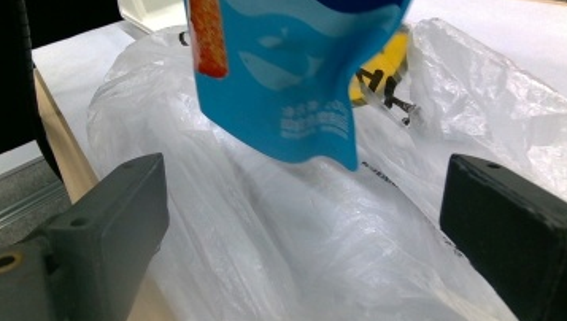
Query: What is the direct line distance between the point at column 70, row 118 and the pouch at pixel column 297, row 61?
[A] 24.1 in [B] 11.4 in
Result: B
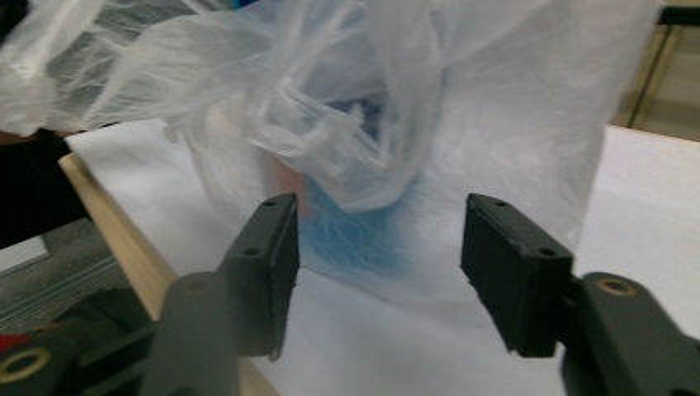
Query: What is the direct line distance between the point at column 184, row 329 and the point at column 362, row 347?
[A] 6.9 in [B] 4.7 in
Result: A
